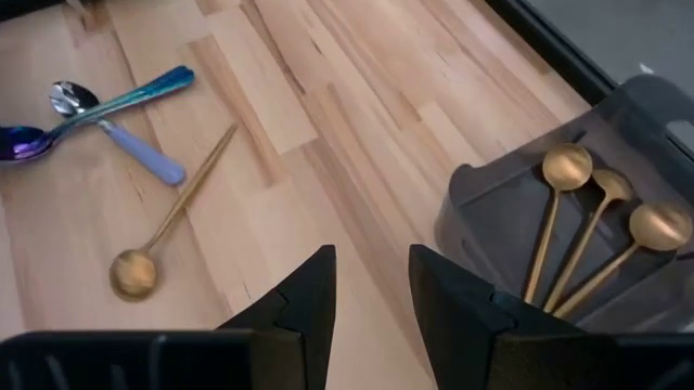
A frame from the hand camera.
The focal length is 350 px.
<question>If a tool must reach the gold spoon located at (133, 269) from the side not facing the iridescent spoon located at (27, 141), is that right or left, from the camera's view?</question>
<answer>right</answer>
<question>Of the two upright gridlines in a rule-of-thirds overlay, which one, right or left, is more distant from the dark tray located at (495, 204)?</question>
<answer>left</answer>
<question>If you spun the picture half a turn, which of the iridescent spoon located at (27, 141) or the gold spoon located at (133, 269) would sit lower in the frame?</question>
<answer>the iridescent spoon</answer>
